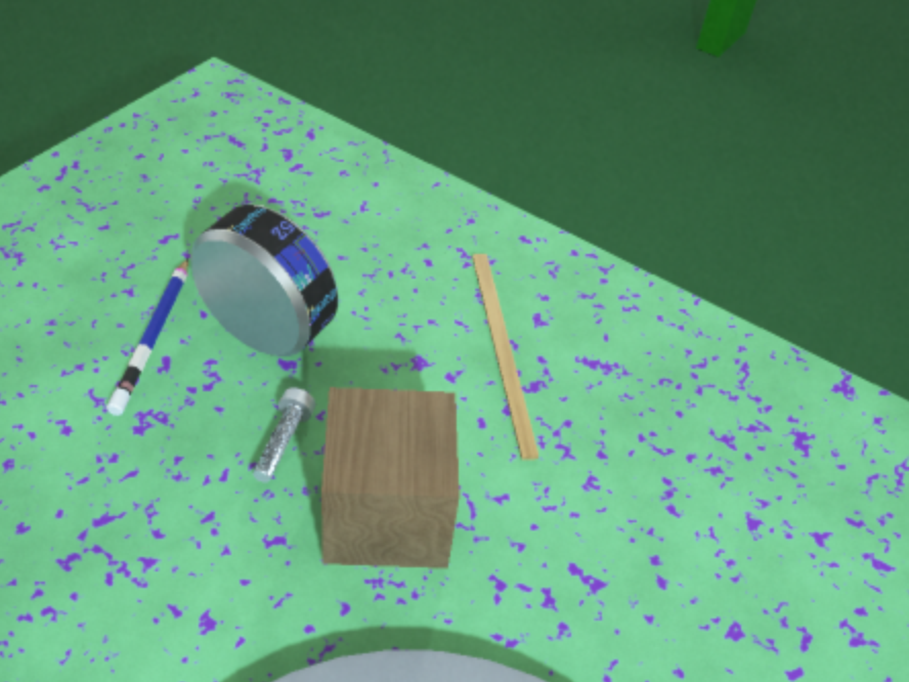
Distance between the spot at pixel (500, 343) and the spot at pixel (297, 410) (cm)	13.3
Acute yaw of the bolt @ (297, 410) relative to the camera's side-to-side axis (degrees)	75
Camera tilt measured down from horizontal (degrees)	46
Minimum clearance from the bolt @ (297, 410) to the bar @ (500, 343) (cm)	10.9
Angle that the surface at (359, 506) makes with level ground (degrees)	90
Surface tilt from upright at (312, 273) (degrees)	36
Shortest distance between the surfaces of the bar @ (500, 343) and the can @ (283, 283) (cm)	9.8
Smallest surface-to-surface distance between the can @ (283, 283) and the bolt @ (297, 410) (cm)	2.4
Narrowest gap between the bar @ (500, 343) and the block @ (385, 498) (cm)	4.2
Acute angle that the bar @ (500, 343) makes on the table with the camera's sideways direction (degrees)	81
